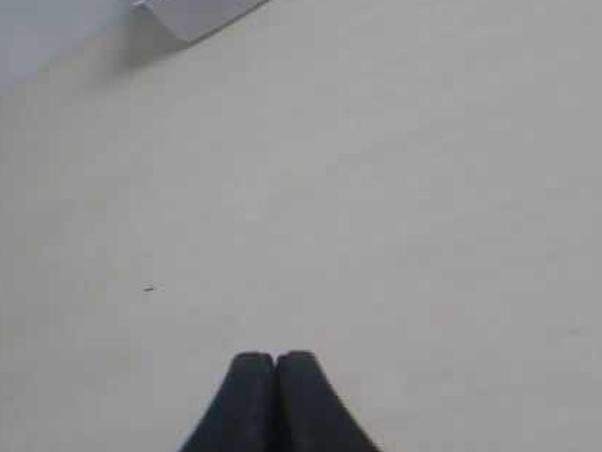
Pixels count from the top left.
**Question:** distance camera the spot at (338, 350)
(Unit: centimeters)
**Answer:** 32.6 centimeters

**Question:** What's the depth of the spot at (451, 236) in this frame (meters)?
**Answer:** 0.327 meters

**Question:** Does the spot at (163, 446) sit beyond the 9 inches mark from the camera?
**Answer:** yes

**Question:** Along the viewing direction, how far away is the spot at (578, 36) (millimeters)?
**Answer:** 352 millimeters

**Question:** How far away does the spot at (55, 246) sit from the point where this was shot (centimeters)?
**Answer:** 53.7 centimeters

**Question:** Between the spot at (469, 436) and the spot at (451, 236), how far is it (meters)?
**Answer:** 0.094 meters

